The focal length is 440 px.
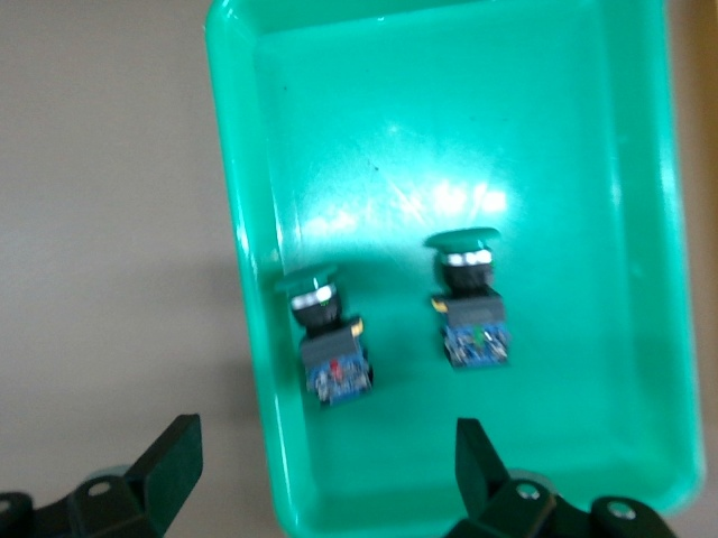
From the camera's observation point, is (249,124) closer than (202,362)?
Yes

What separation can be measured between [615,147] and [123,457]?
369mm

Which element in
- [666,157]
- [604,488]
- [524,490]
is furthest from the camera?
[604,488]

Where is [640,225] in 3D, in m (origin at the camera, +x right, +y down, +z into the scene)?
(0.166, -0.027, 0.258)

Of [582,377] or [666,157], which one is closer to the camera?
[666,157]

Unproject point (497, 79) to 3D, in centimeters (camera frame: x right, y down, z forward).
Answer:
(8.2, -11.6, 26.1)

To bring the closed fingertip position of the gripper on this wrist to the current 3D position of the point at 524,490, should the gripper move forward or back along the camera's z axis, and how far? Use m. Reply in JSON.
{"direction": "back", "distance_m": 0.060}

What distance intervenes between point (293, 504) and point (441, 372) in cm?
12.1

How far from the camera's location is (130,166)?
0.888 ft

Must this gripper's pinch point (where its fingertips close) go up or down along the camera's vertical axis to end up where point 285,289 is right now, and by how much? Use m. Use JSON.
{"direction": "up", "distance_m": 0.048}

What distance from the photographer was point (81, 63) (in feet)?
0.878

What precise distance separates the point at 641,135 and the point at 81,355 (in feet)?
1.217

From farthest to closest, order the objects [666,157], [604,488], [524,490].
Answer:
[604,488], [666,157], [524,490]

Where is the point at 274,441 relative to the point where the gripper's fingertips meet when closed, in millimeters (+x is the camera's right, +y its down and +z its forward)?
(-41, 41, 93)

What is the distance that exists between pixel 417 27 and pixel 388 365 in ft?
0.685

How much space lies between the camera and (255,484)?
281 millimetres

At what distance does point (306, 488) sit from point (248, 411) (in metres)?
0.061

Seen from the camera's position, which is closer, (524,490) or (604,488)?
(524,490)

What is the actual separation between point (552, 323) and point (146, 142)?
0.912ft

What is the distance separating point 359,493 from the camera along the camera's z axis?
27.9 cm

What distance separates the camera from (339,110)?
10.44 inches

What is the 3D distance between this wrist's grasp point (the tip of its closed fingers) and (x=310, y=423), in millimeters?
123

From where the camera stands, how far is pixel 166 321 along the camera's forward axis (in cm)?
27.6

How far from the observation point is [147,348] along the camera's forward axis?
0.278m

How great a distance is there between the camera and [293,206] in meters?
0.270

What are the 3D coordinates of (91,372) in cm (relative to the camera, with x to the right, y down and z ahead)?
(-17.6, 6.6, 28.0)

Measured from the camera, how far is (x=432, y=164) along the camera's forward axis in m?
0.266
